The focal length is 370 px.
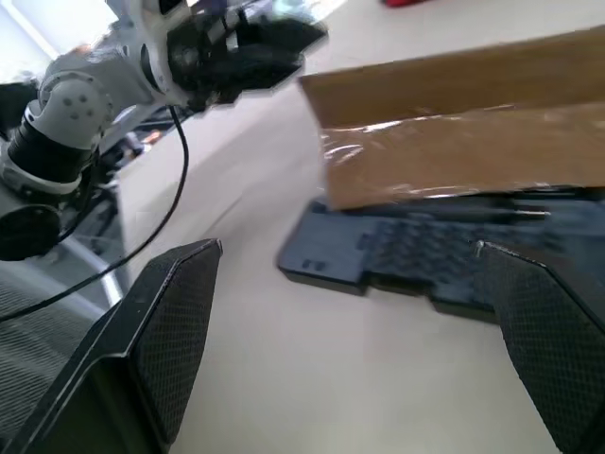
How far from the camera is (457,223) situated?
0.235m

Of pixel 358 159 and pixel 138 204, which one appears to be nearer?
pixel 358 159

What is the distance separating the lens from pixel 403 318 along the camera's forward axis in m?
0.228

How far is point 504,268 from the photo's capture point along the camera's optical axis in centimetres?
8.7

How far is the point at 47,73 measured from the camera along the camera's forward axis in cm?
28.3

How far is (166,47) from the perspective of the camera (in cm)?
26.6

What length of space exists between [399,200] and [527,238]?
8.0cm

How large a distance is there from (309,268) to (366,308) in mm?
51

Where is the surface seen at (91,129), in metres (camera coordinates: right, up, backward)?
(-0.166, 0.078, -0.297)

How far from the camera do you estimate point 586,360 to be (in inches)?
2.47

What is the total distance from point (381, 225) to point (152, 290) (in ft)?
0.705

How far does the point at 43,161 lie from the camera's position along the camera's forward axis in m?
0.295

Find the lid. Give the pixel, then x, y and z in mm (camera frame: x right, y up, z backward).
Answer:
(454,156), at (102, 46, -243)

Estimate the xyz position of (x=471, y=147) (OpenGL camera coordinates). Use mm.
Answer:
(112, 51, -240)

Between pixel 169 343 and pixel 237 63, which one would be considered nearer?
pixel 169 343

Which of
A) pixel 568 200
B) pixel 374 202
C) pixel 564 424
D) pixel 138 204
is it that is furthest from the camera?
pixel 138 204

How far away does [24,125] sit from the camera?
28.5 centimetres

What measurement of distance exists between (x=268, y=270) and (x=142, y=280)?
24.2cm
